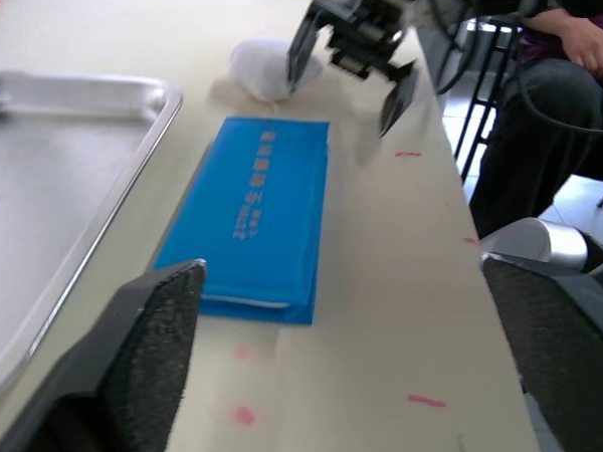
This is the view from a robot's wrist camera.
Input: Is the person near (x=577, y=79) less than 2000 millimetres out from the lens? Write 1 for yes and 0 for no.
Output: 1
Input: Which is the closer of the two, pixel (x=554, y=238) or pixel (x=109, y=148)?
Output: Pixel (x=109, y=148)
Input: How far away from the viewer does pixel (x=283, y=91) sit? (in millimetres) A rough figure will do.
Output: 357 millimetres
